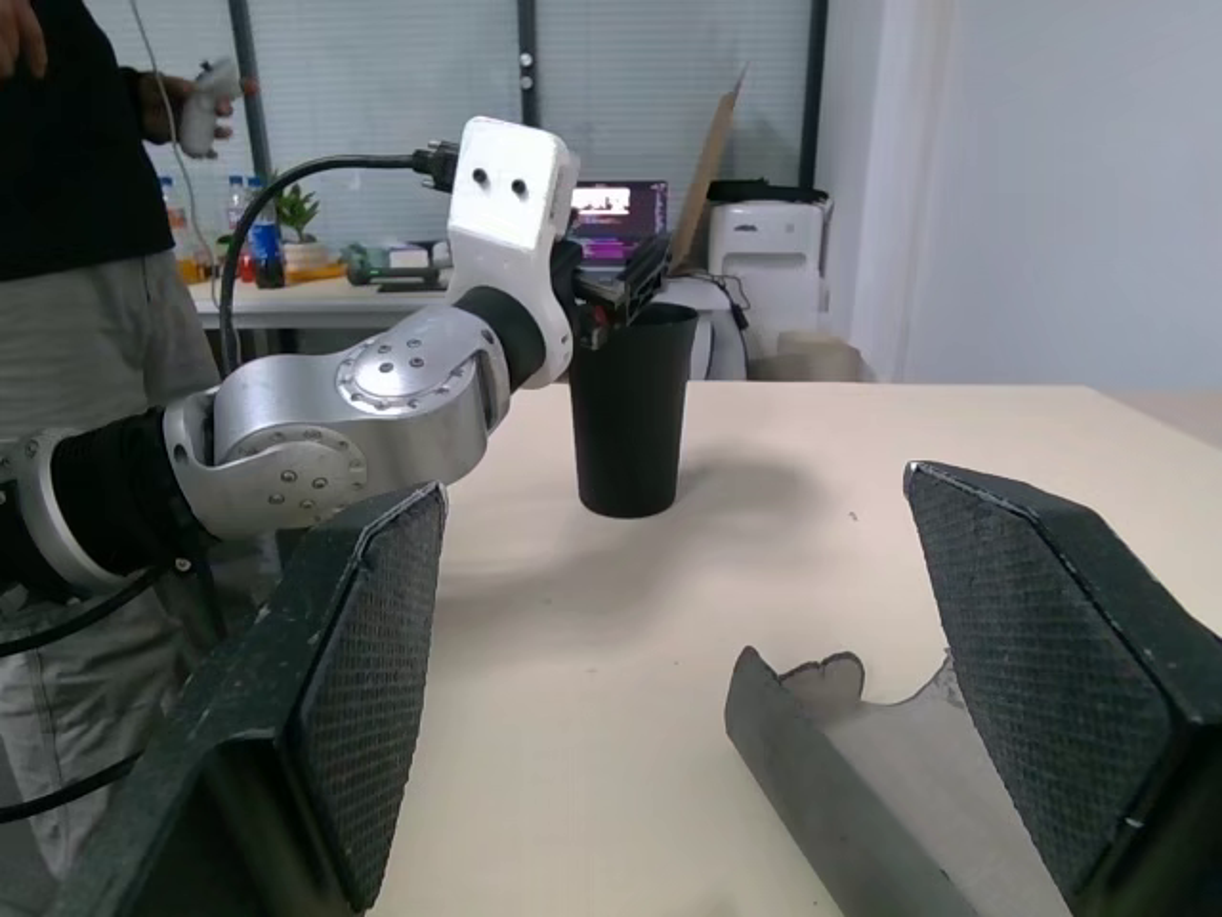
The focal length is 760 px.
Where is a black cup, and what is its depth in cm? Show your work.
Position in the image: (625, 383)
Opposite edges: (571, 402), (681, 415)
Size in pixels = √((681 - 571)² + (415 - 402)²) = 111 px
Actual size ≈ 6.3 cm
Distance = focal length · actual size / size in pixels = 760 · 6.3 / 111 = 43.1 cm
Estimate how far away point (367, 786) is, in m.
0.07
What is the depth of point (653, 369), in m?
0.40
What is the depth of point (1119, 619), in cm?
6.3
